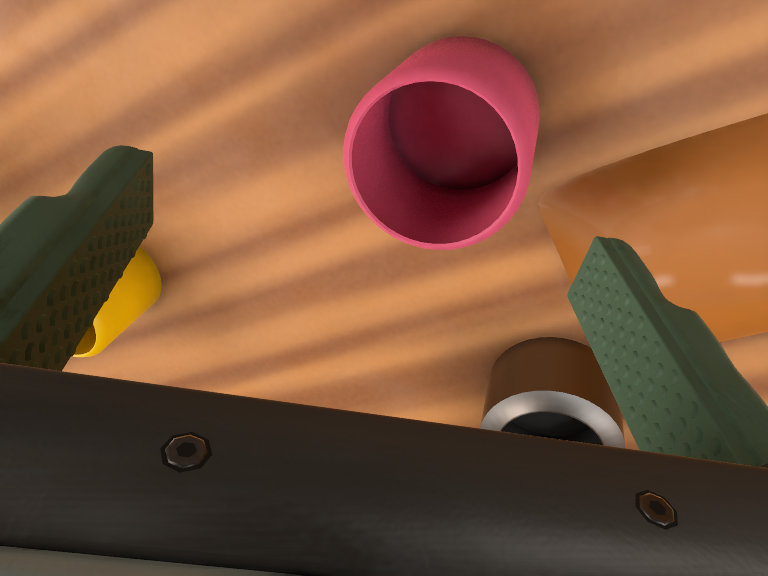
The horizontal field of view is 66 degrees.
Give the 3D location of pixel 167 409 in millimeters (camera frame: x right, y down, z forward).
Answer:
(-23, 13, 62)

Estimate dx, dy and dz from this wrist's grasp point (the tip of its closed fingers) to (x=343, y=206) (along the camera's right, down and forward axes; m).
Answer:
(-0.022, -0.033, 0.198)

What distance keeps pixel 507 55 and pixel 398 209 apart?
0.287ft

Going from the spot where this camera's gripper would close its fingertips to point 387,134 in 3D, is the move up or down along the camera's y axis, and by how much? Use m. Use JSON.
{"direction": "up", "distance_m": 0.066}

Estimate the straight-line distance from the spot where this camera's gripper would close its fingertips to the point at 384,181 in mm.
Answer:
146

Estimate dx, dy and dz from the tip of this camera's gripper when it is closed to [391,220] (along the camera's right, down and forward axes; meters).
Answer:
(0.005, -0.016, 0.124)

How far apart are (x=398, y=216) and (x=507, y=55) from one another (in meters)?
0.09

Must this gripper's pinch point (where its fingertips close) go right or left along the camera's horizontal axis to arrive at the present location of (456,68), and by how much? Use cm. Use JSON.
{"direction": "right", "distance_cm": 2.9}

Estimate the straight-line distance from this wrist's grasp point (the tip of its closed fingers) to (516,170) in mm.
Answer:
165

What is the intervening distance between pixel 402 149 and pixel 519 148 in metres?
0.10

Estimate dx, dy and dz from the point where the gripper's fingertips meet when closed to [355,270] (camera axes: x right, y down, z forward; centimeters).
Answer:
(-1.6, 0.4, 21.9)

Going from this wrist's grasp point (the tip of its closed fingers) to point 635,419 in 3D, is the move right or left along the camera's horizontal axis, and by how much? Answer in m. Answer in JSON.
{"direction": "right", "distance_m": 0.054}

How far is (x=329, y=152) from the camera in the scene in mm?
335

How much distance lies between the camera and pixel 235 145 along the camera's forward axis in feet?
1.14

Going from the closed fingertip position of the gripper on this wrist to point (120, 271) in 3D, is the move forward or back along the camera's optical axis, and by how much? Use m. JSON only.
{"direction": "back", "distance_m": 0.026}

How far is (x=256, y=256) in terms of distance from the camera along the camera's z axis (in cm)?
38.6

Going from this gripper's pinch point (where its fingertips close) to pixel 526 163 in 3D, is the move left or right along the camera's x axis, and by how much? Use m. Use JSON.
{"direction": "right", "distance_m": 0.058}

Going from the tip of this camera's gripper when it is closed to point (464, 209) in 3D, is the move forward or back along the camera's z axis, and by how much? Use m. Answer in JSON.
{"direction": "forward", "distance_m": 0.145}

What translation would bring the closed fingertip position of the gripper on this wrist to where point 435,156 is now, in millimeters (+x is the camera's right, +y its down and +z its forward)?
(29, -55, 164)

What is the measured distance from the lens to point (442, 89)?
29.7 centimetres
